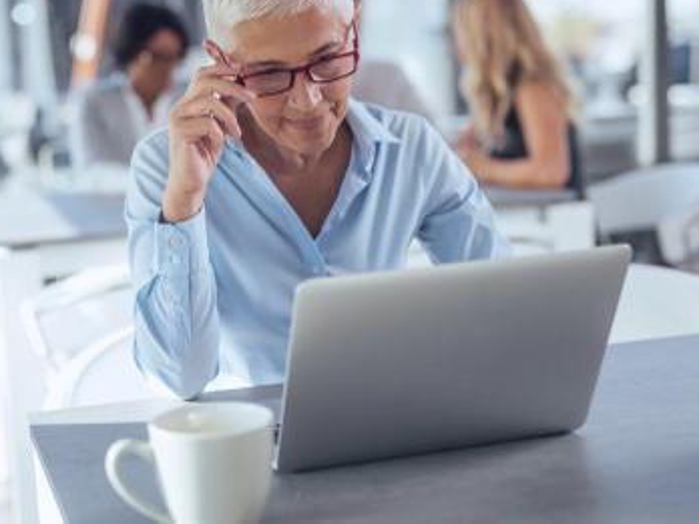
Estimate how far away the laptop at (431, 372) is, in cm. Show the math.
Edges: (285, 379), (608, 340)
Actual size ≈ 29.5 cm
Size in the image = √((608 - 285)² + (379 - 340)²) = 325 px
Focal length ≈ 1050 px
Depth = focal length · actual size / size in the image = 1050 · 29.5 / 325 = 95.3 cm
